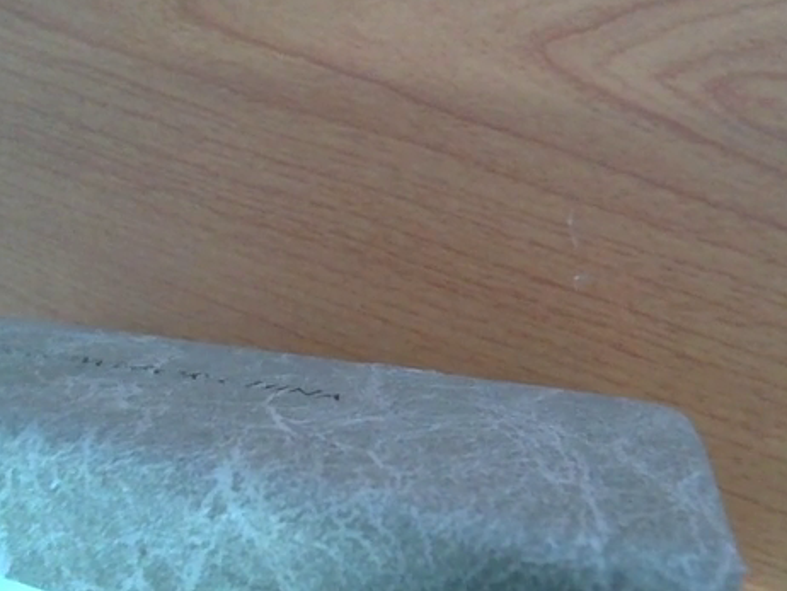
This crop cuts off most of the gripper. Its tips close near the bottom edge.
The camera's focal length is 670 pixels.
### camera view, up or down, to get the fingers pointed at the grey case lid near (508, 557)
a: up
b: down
a

